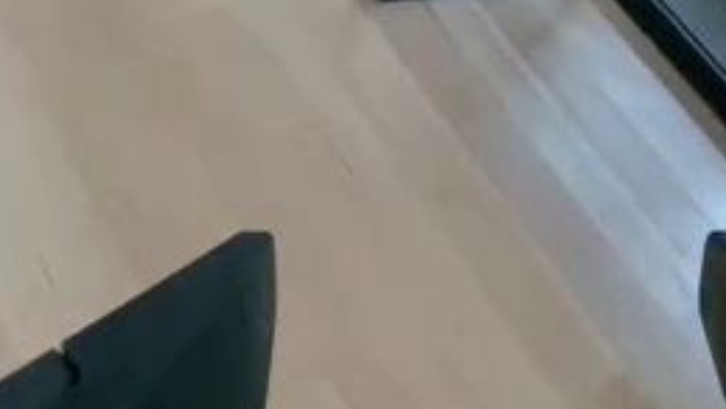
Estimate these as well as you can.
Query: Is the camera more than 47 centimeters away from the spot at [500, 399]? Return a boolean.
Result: false
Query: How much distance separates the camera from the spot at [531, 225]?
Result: approx. 43.2 centimeters
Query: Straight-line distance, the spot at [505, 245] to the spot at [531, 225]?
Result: approx. 2.4 centimeters
